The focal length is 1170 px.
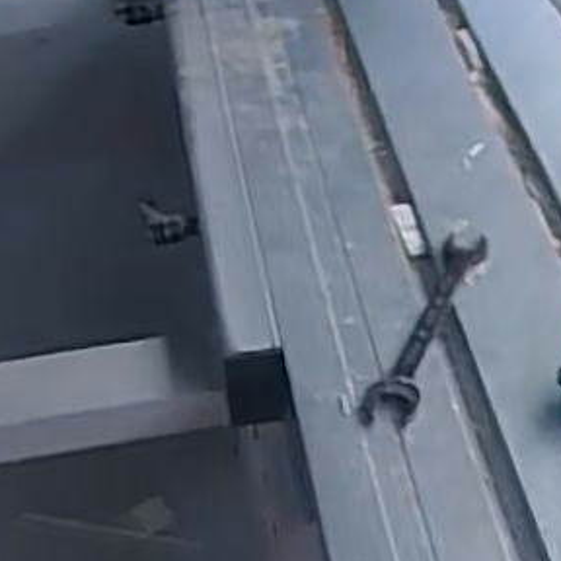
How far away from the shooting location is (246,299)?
2.672ft

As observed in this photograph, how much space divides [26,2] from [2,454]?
1.754ft

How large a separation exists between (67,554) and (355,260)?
632 millimetres

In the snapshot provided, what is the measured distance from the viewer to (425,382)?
0.756 metres

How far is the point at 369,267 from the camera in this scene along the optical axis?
32.70 inches

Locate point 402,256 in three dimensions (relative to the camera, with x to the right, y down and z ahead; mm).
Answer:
(88, -18, 843)

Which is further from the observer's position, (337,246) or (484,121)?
(484,121)

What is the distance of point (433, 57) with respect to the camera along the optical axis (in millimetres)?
1023

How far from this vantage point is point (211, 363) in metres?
0.792

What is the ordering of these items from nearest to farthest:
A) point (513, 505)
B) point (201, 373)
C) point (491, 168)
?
point (513, 505)
point (201, 373)
point (491, 168)

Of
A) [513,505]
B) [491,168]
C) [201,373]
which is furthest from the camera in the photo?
[491,168]

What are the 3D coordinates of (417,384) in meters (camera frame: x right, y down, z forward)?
(0.088, 0.066, 0.754)

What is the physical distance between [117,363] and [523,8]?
0.521 m

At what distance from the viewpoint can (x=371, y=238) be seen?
0.851 metres

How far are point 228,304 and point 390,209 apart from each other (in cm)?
14.7

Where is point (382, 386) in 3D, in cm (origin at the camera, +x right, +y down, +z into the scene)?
(6.6, 6.8, 75.5)

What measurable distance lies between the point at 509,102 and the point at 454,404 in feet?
1.150

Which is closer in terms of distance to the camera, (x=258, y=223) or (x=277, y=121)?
(x=258, y=223)

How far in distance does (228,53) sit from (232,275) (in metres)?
0.290

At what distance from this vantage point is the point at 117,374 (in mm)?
813

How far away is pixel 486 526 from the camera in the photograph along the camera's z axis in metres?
0.691

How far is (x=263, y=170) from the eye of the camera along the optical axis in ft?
2.975

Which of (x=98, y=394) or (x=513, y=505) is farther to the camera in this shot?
(x=98, y=394)
